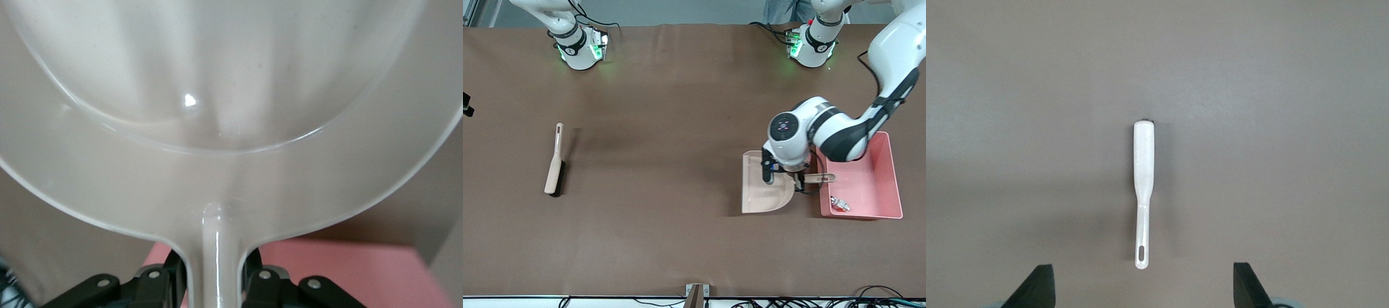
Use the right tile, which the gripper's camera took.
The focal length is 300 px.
Q: What's the left-right separation from the fingertips to the beige brush at pixel (1143, 180)? Use cm.
A: 2.5 centimetres left
Q: How far past the fingertips, in the pointing direction, is the beige brush at pixel (1143, 180)? Use cm.
A: 42.3 centimetres
